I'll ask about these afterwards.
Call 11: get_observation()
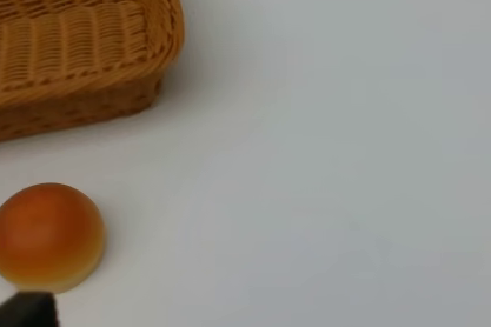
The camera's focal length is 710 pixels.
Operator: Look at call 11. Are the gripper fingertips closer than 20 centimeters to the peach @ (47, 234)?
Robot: No
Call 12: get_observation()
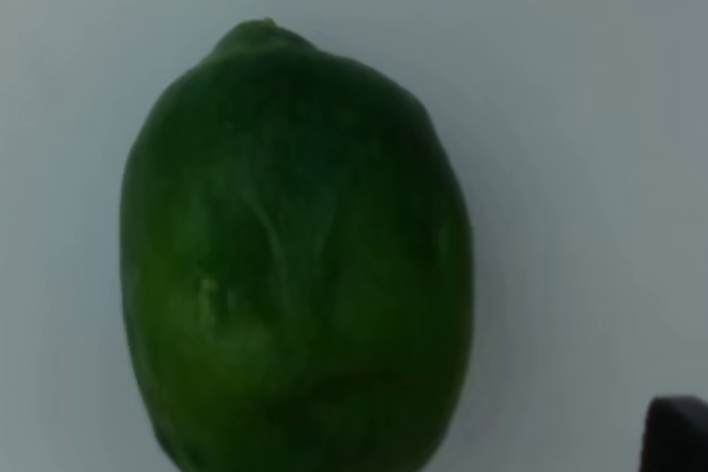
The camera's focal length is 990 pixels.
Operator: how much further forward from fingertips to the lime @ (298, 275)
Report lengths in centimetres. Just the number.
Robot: 3.2
